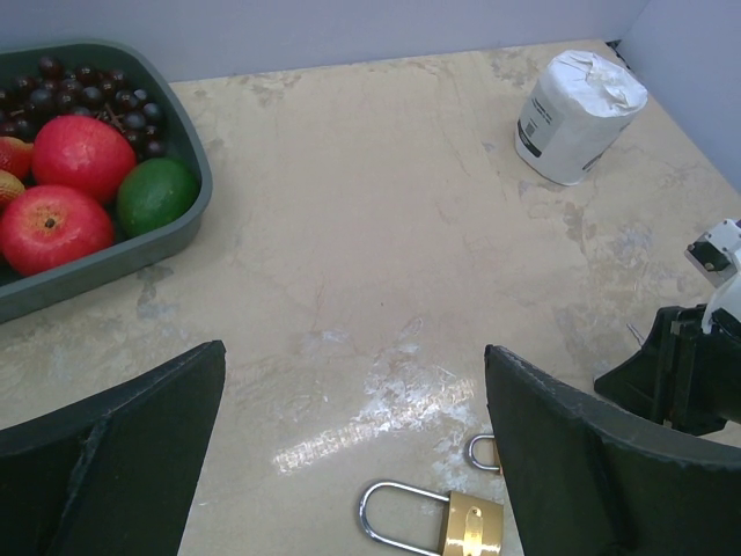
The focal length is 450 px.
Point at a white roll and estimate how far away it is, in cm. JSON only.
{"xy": [576, 116], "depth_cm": 48.5}
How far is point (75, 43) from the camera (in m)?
0.437
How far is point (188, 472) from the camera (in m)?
0.118
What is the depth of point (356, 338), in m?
0.417
